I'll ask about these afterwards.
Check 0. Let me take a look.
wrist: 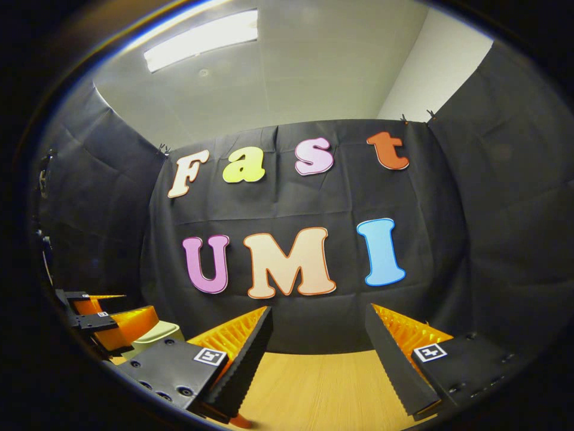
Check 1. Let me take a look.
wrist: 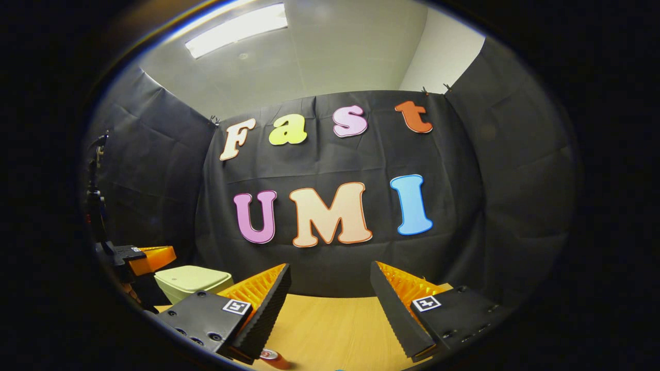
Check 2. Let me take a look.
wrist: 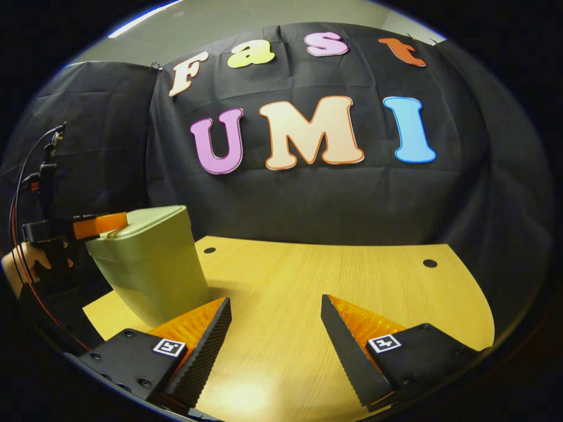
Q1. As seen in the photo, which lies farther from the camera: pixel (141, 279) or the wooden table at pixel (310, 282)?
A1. The wooden table at pixel (310, 282).

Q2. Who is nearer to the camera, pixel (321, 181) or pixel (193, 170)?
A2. Pixel (321, 181).

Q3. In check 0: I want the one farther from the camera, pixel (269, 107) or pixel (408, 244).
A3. Pixel (269, 107).

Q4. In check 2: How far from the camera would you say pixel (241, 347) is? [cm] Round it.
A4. 28 cm.

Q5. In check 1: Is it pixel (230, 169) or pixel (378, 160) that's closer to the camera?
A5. Pixel (378, 160).

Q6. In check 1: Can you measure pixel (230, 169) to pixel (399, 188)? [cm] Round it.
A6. 98 cm.

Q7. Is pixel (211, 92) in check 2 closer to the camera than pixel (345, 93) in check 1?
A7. Yes.

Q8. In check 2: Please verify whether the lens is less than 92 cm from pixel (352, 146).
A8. Yes.

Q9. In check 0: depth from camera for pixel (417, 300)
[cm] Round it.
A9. 54 cm.

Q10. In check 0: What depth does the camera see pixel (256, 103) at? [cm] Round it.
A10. 205 cm.

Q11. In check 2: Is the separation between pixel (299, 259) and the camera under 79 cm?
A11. Yes.

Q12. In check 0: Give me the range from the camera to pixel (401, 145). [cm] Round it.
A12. 83 cm.

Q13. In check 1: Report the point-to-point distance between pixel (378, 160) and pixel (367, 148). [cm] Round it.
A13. 9 cm.

